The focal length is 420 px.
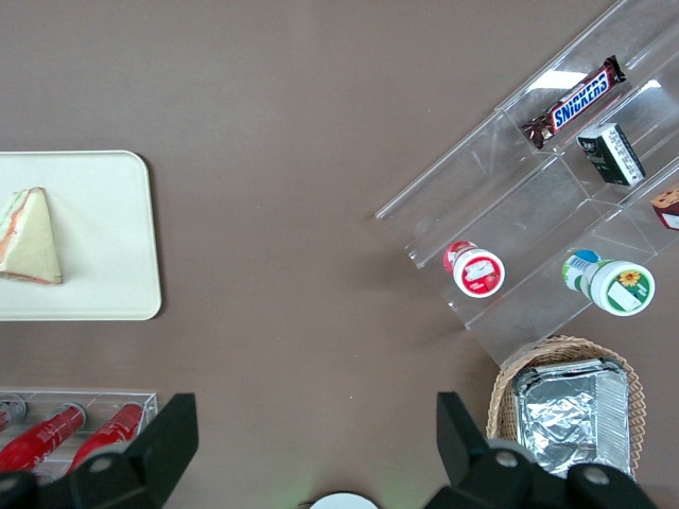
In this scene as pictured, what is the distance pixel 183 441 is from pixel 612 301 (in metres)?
0.39

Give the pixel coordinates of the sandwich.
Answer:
(27, 239)

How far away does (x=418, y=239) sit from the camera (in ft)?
2.02

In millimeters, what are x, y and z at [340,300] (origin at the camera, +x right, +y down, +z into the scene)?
(-9, 75, 642)

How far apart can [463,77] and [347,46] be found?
0.530 ft

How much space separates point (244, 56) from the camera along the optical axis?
0.57 meters

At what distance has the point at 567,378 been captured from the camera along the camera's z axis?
1.876 feet

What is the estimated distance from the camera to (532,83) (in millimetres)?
565

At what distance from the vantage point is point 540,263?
2.017 ft

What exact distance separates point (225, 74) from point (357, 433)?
1.910 feet

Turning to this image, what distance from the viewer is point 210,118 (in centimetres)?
59.4

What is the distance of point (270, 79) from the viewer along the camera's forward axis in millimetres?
579

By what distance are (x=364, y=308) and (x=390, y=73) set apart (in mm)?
337

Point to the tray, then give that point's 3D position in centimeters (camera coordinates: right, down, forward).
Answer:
(107, 234), at (-35.6, -2.5, 63.2)

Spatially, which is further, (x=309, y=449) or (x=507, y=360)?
(x=309, y=449)

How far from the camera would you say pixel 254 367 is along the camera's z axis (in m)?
0.67

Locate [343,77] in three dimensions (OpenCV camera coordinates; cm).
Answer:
(-0.4, -23.7, 57.5)

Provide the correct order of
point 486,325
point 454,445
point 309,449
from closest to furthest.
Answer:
point 454,445
point 486,325
point 309,449

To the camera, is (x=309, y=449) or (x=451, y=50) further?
(x=309, y=449)
